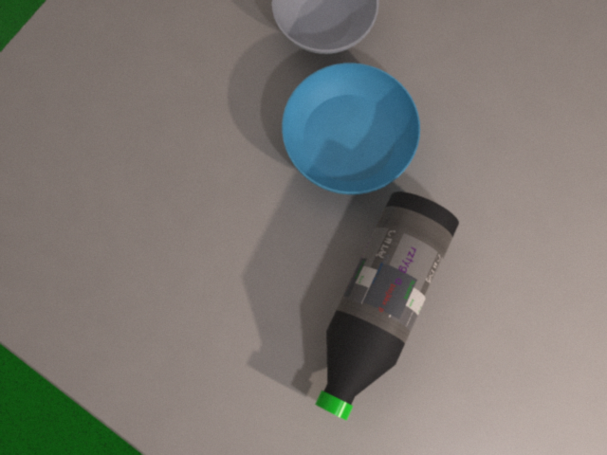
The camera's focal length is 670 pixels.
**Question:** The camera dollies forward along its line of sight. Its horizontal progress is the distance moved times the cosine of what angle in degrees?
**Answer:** ~77 deg

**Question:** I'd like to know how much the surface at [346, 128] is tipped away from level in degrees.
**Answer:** ~0 deg

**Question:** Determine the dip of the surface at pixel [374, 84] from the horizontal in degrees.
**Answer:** ~51 deg

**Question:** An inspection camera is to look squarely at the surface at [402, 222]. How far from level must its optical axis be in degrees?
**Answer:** ~64 deg

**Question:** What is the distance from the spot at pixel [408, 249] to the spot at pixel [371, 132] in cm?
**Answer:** ~14 cm

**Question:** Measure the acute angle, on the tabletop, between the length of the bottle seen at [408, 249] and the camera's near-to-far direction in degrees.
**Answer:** ~26 deg

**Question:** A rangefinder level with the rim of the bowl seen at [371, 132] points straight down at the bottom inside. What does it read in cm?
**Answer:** ~3 cm

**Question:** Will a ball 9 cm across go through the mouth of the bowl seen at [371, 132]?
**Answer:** yes

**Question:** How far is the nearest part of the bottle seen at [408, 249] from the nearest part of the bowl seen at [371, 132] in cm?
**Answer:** ~1 cm

